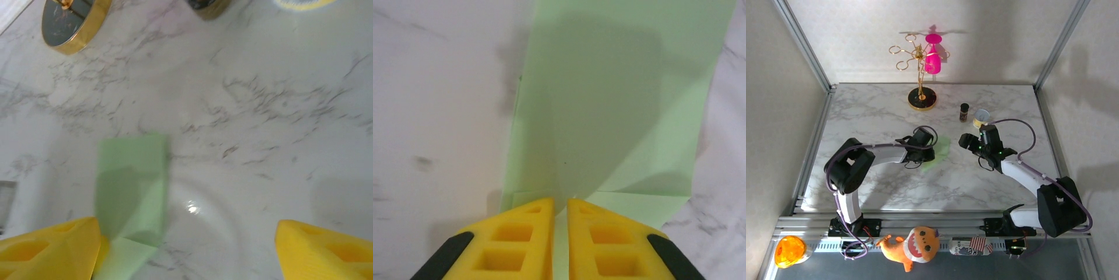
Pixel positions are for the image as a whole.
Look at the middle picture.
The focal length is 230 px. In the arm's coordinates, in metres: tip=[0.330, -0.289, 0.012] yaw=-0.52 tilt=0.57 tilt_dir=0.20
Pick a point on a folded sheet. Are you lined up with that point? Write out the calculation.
Folded sheet: pixel (618, 105)
Going straight down, the gripper lands at: (559, 209)
Gap right in the picture ~ 0.027 m
Gap up in the picture ~ 0.044 m
Picture right, in the arm's axes = (cos(yaw), sin(yaw)) = (cos(-0.52), sin(-0.52)) = (0.868, -0.497)
Picture up, in the arm's axes = (-sin(yaw), cos(yaw)) = (0.497, 0.868)
Move = gap right * picture right + gap up * picture up = 0.027 * (0.868, -0.497) + 0.044 * (0.497, 0.868) = (0.045, 0.025) m
Target = tip + move = (0.330, -0.289) + (0.045, 0.025) = (0.375, -0.264) m
Length of the move = sqrt(0.045**2 + 0.025**2) = 0.051 m
Lined up (within 0.02 m)? 0.051 >= 0.02, so no
